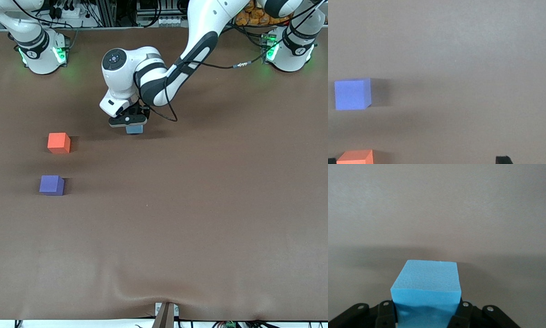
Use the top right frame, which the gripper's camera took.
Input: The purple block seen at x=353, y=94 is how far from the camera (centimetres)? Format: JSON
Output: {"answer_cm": 55.4}
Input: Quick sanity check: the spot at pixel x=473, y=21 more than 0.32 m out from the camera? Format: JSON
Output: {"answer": true}
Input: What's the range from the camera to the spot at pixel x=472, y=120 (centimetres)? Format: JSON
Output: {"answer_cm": 62.1}
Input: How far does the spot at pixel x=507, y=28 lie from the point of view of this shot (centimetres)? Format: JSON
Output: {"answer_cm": 59.5}
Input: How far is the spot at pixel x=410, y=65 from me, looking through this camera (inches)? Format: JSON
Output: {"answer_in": 23.9}
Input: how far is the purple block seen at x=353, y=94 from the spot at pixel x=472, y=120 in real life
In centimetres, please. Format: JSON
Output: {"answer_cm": 27.0}
